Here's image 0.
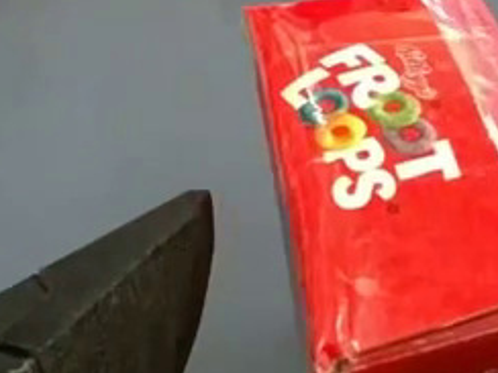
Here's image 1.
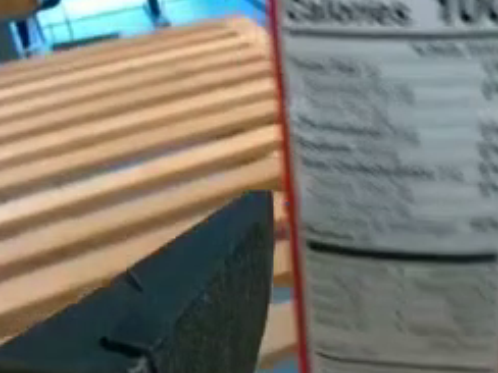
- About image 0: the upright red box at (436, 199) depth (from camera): 3.1 inches.
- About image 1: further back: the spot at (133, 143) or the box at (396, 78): The spot at (133, 143).
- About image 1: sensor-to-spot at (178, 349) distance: 2.8 inches.
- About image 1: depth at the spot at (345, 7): 3.7 inches.
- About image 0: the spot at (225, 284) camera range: 8.7 inches.
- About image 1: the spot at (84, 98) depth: 13.7 inches.
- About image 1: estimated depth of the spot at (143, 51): 16.1 inches.
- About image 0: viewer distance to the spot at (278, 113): 3.6 inches.
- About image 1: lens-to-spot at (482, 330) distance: 4.6 inches.
